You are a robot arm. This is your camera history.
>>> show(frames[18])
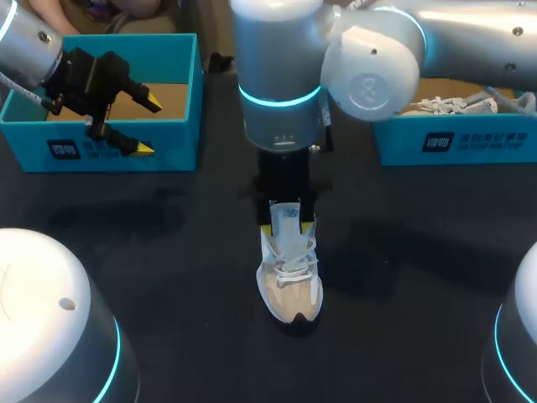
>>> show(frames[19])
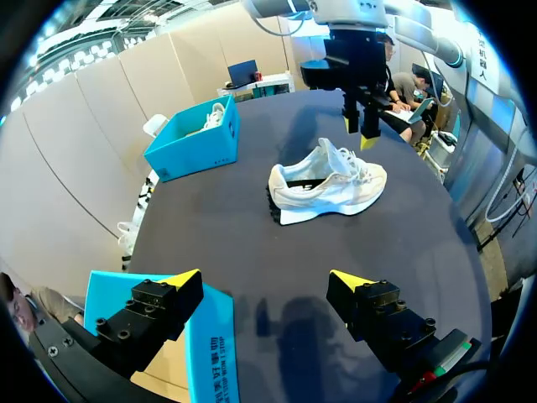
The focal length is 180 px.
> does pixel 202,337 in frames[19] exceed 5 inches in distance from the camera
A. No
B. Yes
B. Yes
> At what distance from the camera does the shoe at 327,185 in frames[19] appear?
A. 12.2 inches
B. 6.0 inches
A. 12.2 inches
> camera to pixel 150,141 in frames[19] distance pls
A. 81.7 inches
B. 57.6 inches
A. 81.7 inches
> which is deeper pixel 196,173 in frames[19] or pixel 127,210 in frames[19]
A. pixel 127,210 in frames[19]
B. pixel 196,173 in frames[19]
A. pixel 127,210 in frames[19]
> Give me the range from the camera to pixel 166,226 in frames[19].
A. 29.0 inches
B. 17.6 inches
B. 17.6 inches
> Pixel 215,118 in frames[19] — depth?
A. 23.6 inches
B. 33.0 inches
A. 23.6 inches
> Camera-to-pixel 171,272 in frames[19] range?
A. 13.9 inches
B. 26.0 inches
A. 13.9 inches
